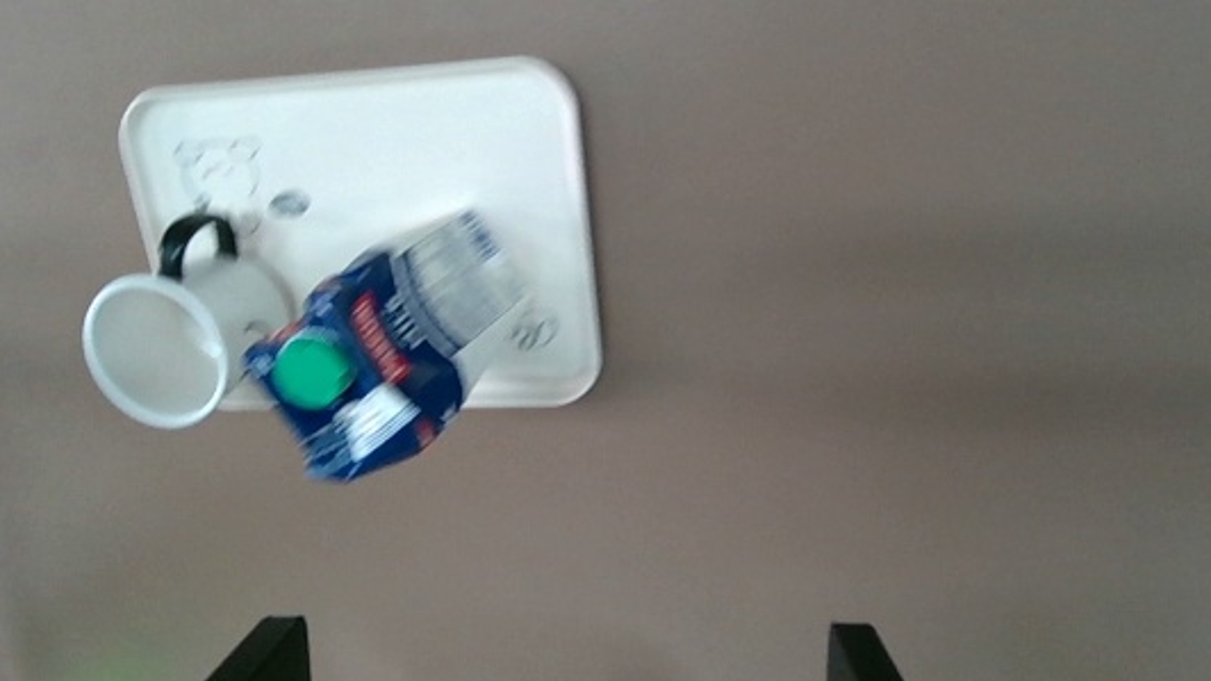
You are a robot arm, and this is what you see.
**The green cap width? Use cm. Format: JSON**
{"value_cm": 3.3}

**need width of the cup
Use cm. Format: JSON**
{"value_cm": 12.0}

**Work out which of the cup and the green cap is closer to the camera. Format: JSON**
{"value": "green cap"}

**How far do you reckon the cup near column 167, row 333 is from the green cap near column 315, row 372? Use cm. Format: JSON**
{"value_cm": 23.4}

